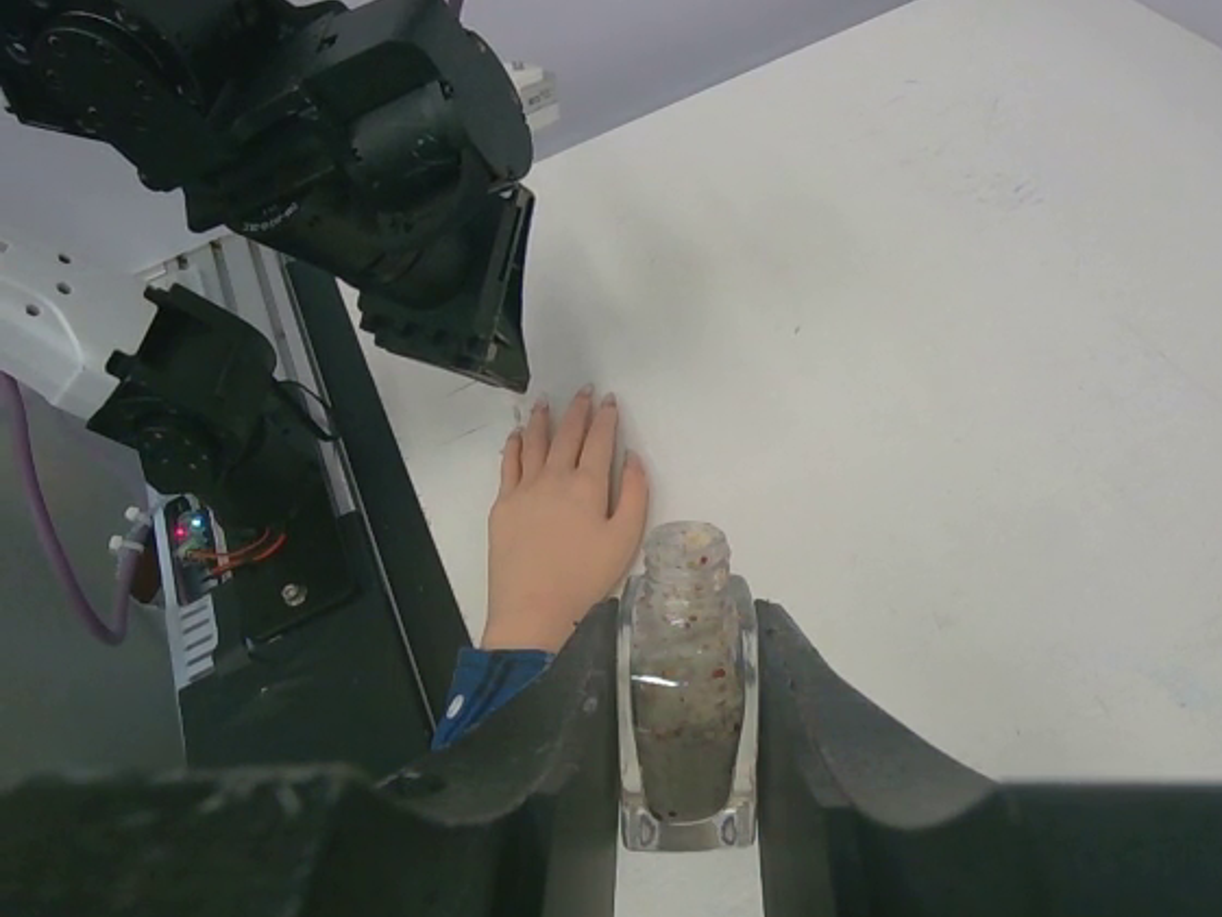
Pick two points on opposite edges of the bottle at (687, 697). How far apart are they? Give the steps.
Physical span ≈ 4.8 cm
Edges: (687, 523), (687, 848)
Apparent span = 848 - 523 = 325 px
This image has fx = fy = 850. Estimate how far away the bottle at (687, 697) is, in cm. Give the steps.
Distance from the camera = focal length * physical span / apparent span = 850 * 4.8 / 325 = 12.6 cm
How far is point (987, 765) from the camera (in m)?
0.406
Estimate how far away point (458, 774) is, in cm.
7.7
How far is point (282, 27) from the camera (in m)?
0.308
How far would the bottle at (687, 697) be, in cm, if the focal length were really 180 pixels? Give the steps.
Distance from the camera = focal length * physical span / apparent span = 180 * 4.8 / 325 = 2.7 cm
